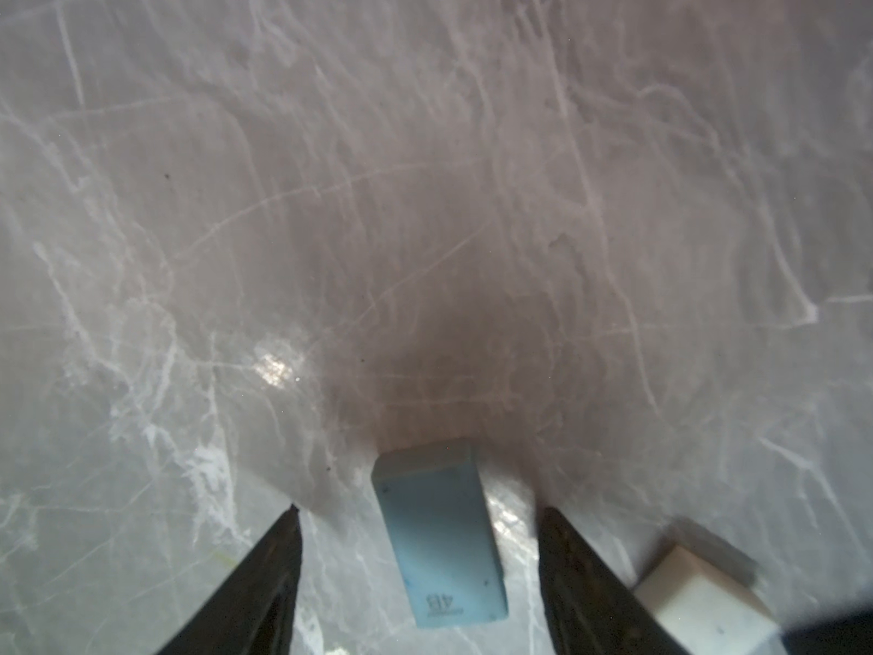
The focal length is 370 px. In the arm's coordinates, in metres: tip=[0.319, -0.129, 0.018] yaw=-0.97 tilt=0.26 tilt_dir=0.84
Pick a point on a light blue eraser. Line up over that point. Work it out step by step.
Light blue eraser: pixel (441, 533)
Going straight down, the gripper lands at: (423, 529)
Error right in the picture ≈ 0.004 m
Error up in the picture ≈ 0.003 m
Picture right, in the arm's axes = (cos(yaw), sin(yaw)) = (cos(-0.97), sin(-0.97)) = (0.565, -0.825)
Picture up, in the arm's axes = (-sin(yaw), cos(yaw)) = (0.825, 0.565)
Move = error right × picture right + error up × picture up = 0.004 × (0.565, -0.825) + 0.003 × (0.825, 0.565) = (0.005, -0.002) m
Goal = tip + move = (0.319, -0.129) + (0.005, -0.002) = (0.324, -0.131) m
Length of the move = √(0.005² + (-0.002)²) = 0.005 m
Already lined up (within 0.02 m)? 0.005 < 0.02, so yes
